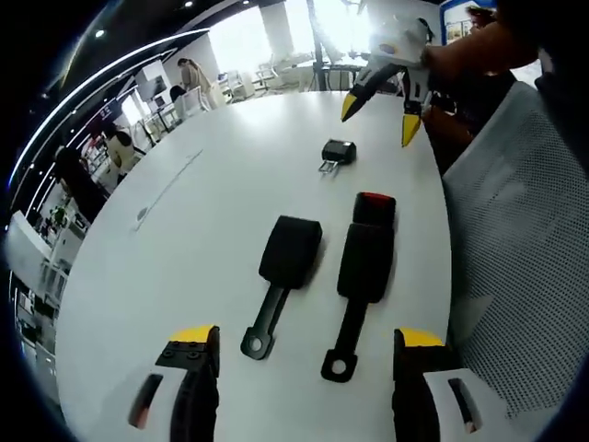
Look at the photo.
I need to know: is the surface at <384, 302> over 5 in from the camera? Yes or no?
Yes
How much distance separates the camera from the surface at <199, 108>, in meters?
~2.012 m
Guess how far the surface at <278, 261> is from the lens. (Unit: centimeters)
~18.5 cm
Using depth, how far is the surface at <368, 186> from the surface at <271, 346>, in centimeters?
~23.0 cm
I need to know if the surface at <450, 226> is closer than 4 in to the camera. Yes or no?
No
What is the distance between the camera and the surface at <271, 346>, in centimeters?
~16.1 cm
